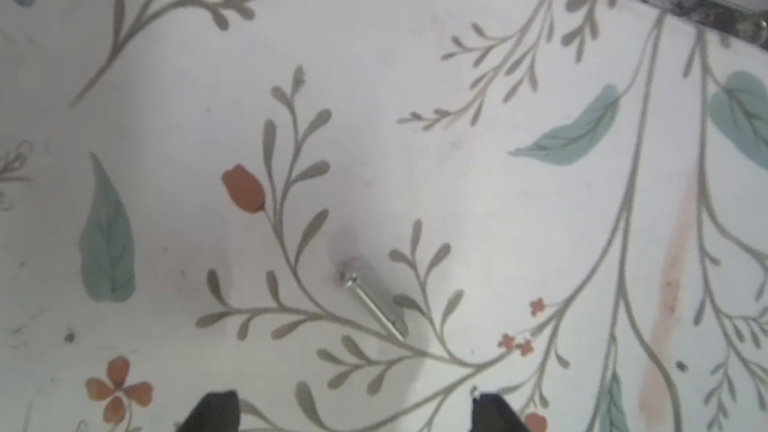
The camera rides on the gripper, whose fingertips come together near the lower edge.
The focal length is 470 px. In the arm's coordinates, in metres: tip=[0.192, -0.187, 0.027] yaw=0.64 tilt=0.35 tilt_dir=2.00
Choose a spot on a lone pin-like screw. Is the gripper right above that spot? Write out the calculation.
Lone pin-like screw: pixel (368, 294)
Going straight down, the gripper lands at: (347, 365)
Gap right in the picture ≈ 0.005 m
Gap up in the picture ≈ 0.017 m
Picture right, in the arm's axes = (cos(yaw), sin(yaw)) = (cos(0.64), sin(0.64)) = (0.802, 0.597)
Picture up, in the arm's axes = (-sin(yaw), cos(yaw)) = (-0.597, 0.802)
Move = gap right · picture right + gap up · picture up = 0.005 · (0.802, 0.597) + 0.017 · (-0.597, 0.802) = (-0.006, 0.017) m
Goal = tip + move = (0.192, -0.187) + (-0.006, 0.017) = (0.186, -0.170) m
Length of the move = √((-0.006)² + 0.017²) = 0.018 m
Lined up (within 0.02 m)? 0.018 < 0.02, so yes
